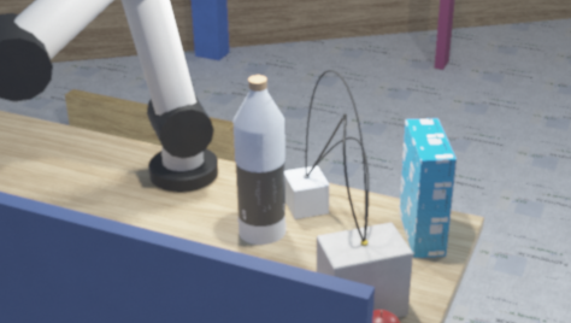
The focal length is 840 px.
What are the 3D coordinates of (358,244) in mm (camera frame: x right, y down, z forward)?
(115, 130, 1316)

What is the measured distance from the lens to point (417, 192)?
1429 mm

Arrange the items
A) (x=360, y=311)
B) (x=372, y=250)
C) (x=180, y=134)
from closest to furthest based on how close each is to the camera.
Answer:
(x=360, y=311), (x=372, y=250), (x=180, y=134)

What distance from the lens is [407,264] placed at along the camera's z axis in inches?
51.29

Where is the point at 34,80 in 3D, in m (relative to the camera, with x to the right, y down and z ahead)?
(-0.395, -0.128, 1.351)

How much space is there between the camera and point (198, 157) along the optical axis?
1700 mm

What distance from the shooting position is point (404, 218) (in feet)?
5.138

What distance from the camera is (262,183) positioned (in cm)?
146.9

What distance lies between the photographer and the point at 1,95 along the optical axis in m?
1.346

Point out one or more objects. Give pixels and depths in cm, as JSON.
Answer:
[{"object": "bottle", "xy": [260, 166], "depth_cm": 145.2}, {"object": "box", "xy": [427, 187], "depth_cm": 141.6}]

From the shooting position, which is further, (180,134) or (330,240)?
(180,134)

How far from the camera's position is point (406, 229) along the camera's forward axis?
5.070 feet

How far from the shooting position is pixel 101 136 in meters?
1.895

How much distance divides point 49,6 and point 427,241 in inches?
29.44

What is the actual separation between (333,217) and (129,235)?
75.1 centimetres

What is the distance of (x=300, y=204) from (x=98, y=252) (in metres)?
0.696

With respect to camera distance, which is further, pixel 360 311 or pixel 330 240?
pixel 330 240

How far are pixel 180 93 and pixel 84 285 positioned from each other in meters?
0.698
